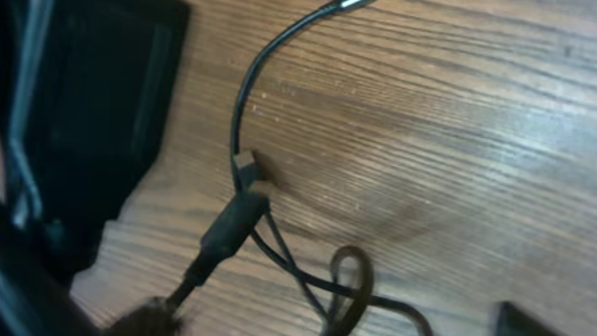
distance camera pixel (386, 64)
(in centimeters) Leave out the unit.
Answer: 25
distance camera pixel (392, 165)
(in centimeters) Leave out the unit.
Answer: 25
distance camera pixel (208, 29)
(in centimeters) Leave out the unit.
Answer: 32
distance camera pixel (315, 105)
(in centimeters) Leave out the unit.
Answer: 27
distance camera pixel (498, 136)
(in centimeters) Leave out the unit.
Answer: 22
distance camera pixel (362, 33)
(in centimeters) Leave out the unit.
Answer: 26
